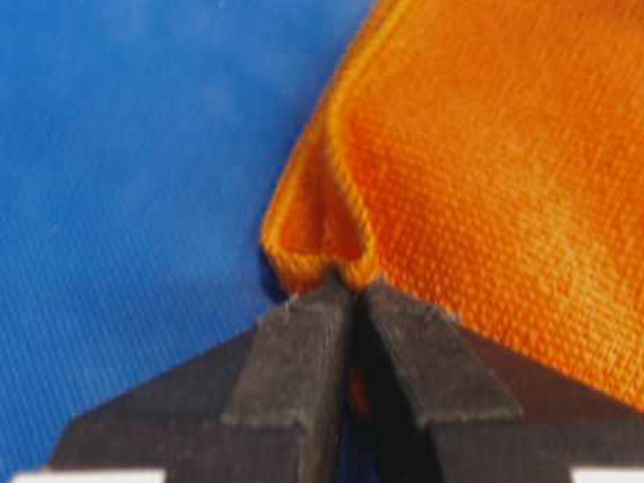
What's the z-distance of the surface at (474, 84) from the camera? around 6.9 in
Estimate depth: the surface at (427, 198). around 6.4 in
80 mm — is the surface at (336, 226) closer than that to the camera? no
